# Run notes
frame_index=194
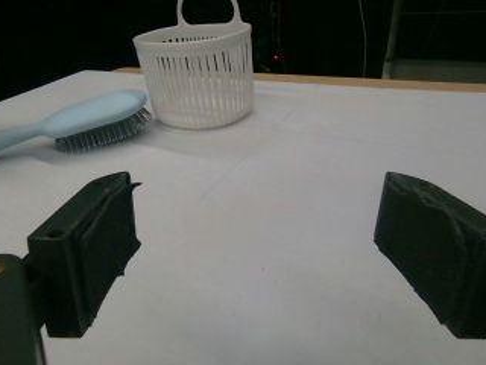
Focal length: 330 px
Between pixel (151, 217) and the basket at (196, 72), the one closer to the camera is pixel (151, 217).
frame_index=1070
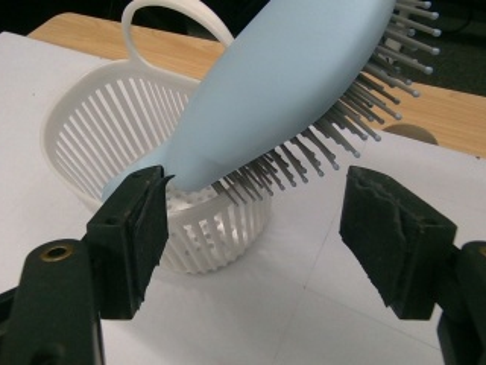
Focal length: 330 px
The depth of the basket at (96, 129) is 22.7 cm.
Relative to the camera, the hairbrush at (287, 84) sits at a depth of 8.7 cm.
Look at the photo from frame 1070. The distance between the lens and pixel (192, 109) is 13.2 cm.
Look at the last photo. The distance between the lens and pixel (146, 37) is 44.3 cm.
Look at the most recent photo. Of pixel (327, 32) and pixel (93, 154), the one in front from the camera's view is pixel (327, 32).
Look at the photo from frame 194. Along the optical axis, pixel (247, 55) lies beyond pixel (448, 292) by 26.7 cm.
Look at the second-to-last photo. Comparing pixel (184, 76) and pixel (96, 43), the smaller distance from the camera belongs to pixel (184, 76).
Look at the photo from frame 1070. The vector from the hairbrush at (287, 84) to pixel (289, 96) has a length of 0.3 cm.
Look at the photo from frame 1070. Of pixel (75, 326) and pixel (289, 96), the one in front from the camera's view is pixel (75, 326).
